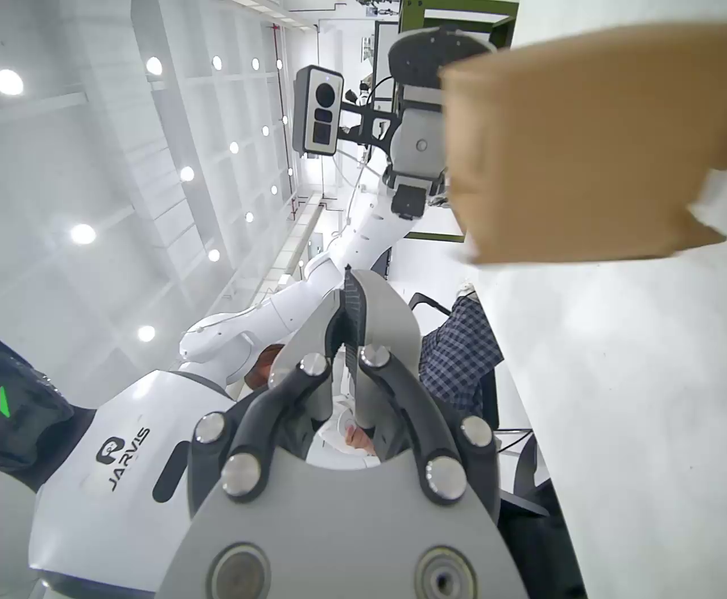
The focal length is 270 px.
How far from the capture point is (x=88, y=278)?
317.5 centimetres

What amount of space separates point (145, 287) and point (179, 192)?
1572 mm

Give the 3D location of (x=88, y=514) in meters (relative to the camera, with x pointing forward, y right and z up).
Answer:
(0.259, -0.298, -0.235)

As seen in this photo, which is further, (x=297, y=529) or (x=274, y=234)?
(x=274, y=234)

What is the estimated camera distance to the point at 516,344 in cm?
39.9

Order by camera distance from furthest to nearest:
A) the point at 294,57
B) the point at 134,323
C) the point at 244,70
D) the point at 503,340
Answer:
the point at 294,57
the point at 244,70
the point at 134,323
the point at 503,340

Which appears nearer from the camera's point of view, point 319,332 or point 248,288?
point 319,332

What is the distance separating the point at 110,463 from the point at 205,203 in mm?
5051

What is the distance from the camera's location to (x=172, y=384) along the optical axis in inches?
15.67

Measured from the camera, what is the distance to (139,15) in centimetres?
303.3

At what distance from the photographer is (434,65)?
15.6cm

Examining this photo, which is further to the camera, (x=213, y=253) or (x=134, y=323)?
(x=213, y=253)

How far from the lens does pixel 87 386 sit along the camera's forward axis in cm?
320.7

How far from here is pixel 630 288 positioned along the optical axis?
209mm

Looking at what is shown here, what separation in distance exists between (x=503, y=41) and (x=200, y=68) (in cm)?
520.9

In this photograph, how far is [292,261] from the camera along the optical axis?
20.443 ft

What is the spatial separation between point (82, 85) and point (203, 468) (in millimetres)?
5216

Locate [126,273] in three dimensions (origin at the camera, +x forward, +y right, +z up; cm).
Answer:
(362.5, -337.8, 37.0)

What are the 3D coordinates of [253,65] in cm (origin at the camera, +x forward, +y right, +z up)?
(491.9, -218.9, 466.7)

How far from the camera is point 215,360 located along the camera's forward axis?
0.498 meters

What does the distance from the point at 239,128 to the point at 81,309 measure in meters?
4.000

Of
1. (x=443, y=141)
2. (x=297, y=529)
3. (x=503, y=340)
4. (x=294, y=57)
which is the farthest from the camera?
(x=294, y=57)

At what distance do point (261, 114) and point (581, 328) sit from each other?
6934 millimetres
